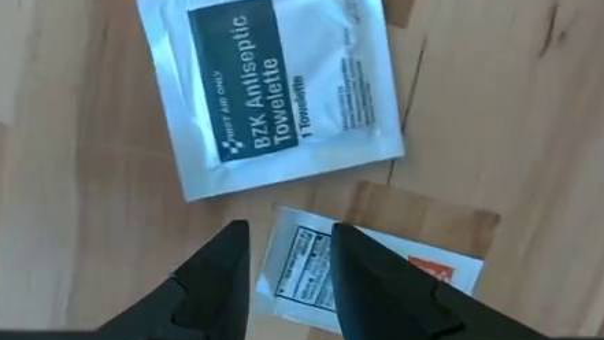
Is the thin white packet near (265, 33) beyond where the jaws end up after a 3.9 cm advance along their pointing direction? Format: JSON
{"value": false}
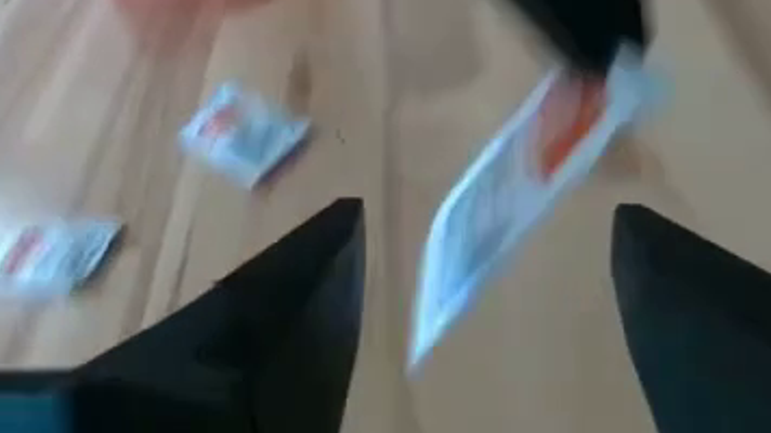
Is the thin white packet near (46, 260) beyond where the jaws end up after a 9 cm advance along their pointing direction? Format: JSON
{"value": true}
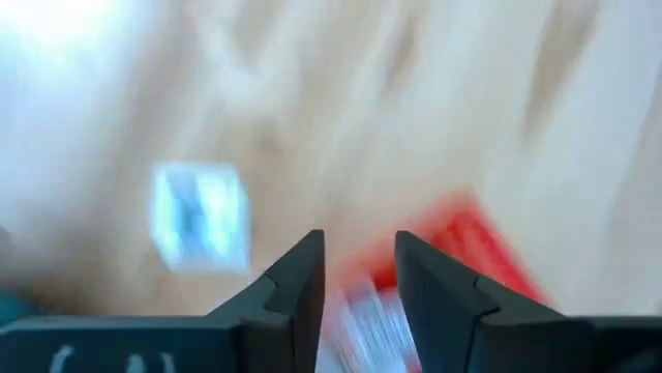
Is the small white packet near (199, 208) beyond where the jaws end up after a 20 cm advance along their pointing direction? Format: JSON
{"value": false}
